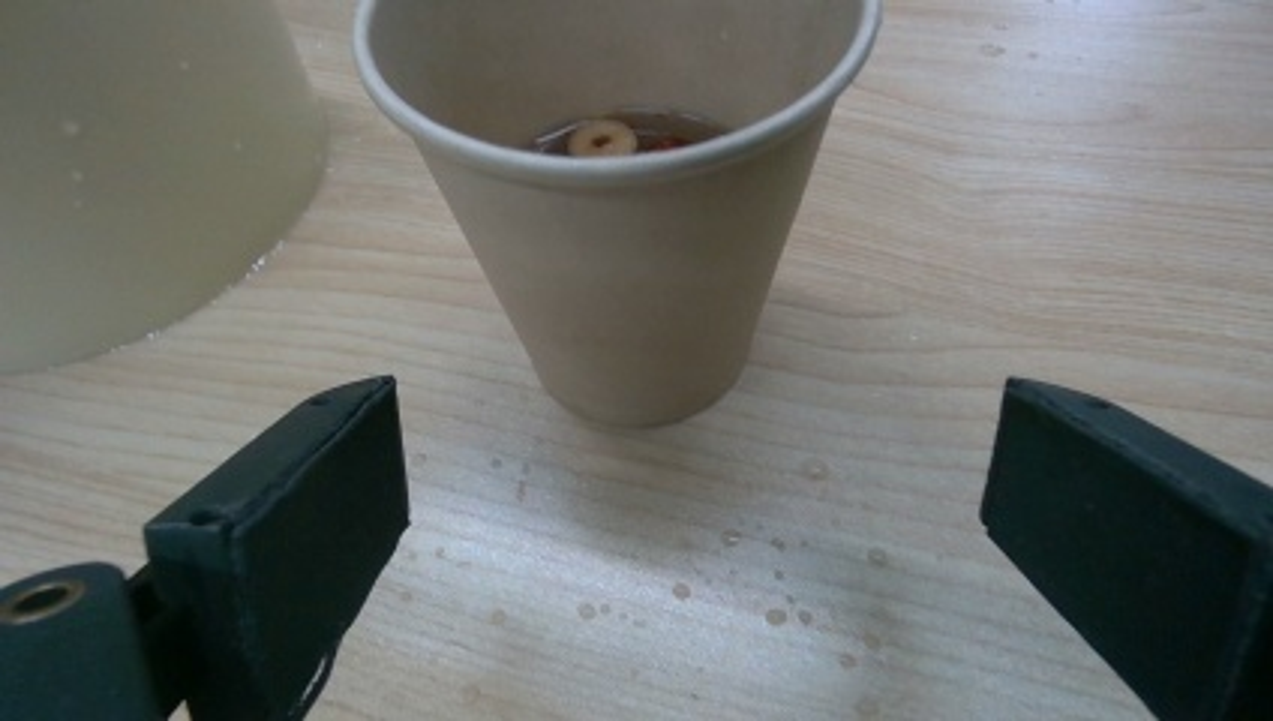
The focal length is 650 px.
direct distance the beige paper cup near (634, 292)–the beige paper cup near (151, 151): 12 cm
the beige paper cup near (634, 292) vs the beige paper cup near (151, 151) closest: The beige paper cup near (634, 292)
